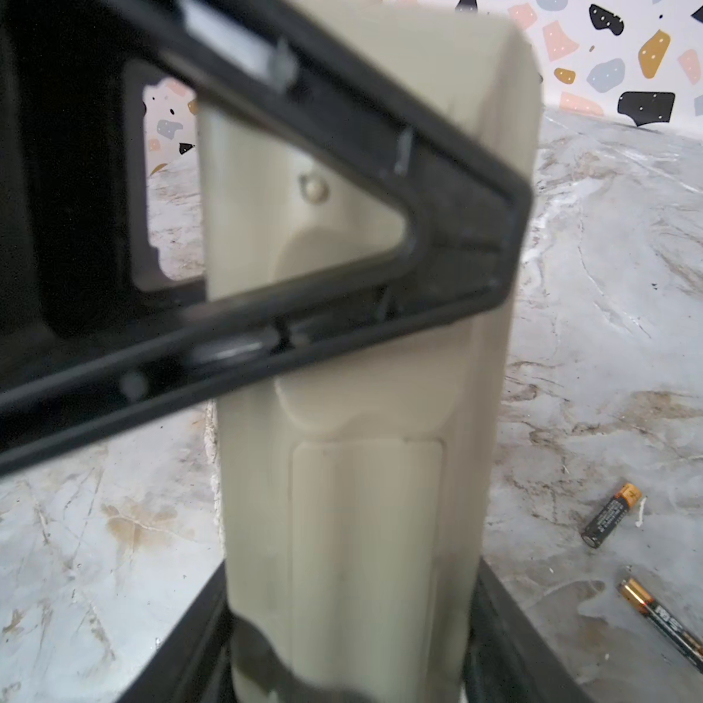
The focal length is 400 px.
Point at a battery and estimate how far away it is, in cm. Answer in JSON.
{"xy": [628, 496], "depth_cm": 23.2}
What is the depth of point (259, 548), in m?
0.068
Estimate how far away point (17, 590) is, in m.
0.256
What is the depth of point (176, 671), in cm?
6.2
